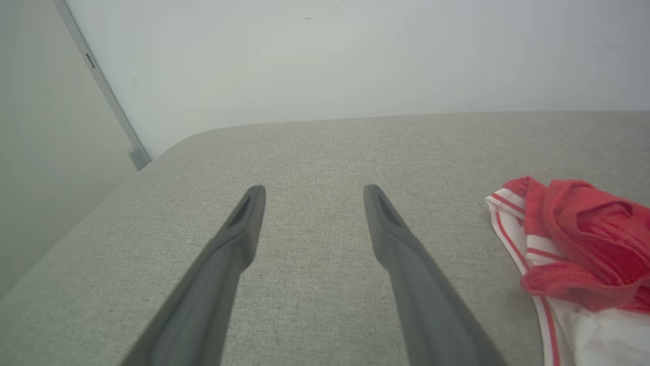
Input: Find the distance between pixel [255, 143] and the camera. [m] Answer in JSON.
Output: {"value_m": 0.419}
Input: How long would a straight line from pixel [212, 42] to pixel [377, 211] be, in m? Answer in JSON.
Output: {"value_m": 0.685}
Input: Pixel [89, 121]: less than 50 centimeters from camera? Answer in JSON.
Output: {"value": false}
